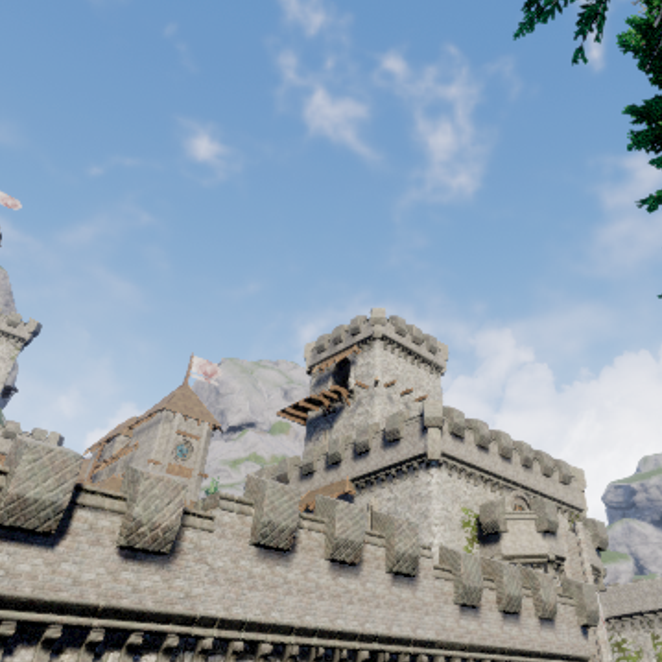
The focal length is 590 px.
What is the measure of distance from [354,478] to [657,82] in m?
39.2

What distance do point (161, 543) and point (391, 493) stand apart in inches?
1045

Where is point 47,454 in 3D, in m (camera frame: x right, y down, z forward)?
(-6.64, 2.77, 16.52)

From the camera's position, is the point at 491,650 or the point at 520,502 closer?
the point at 491,650

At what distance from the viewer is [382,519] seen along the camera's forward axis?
24236 millimetres

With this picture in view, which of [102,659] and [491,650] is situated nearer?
[102,659]

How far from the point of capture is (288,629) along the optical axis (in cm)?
1986

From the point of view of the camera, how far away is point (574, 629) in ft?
98.9

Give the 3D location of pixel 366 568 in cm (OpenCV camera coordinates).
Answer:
(157, 818, 2261)

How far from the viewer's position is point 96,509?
17.4 meters

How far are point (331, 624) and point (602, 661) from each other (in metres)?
27.2

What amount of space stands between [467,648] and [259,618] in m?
10.1

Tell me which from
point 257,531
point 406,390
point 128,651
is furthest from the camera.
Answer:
point 406,390

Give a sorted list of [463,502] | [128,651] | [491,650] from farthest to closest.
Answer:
[463,502], [491,650], [128,651]

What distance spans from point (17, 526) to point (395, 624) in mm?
13040

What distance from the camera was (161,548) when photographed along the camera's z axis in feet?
58.5

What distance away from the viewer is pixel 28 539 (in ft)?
53.2

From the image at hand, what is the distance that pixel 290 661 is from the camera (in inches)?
785

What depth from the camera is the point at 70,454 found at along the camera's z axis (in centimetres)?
1689

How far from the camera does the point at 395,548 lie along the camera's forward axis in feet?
76.1

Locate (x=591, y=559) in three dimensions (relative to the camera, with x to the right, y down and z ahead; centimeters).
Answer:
(1865, 1579, 4190)

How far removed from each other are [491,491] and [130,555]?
103ft

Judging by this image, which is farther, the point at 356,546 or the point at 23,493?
the point at 356,546
